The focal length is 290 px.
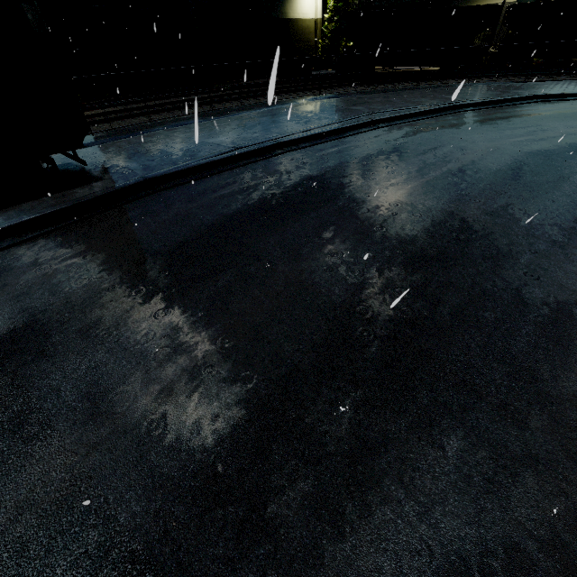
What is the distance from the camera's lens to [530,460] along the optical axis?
8.63 feet

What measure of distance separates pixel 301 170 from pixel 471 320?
6.60 metres

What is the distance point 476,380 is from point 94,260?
6.41m

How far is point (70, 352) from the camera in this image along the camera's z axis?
3793 mm

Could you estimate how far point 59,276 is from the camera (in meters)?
5.11

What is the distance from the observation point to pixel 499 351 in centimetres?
354

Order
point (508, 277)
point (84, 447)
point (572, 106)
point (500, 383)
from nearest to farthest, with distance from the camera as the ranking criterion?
point (84, 447) → point (500, 383) → point (508, 277) → point (572, 106)

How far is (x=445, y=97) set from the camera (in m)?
16.1

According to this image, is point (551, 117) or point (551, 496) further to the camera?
point (551, 117)

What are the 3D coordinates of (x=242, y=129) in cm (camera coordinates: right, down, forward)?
(-192, -672, 1218)

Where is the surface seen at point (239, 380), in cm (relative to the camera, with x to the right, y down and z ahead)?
(-57, 108, 338)

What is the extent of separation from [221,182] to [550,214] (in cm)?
791

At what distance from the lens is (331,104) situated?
52.6 ft

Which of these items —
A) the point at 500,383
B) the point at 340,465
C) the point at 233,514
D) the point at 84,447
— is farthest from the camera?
the point at 500,383

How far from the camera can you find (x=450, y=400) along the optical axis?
3.09m

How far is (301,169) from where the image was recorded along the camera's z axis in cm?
888

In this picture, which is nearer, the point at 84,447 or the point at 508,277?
the point at 84,447

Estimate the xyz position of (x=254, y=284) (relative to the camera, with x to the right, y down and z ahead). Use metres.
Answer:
(-0.55, -0.07, 4.72)

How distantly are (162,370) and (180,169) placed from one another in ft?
22.5

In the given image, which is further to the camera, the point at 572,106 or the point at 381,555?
the point at 572,106

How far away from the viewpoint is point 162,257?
545 centimetres

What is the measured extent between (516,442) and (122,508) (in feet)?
11.9

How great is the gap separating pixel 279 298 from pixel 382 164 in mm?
6687
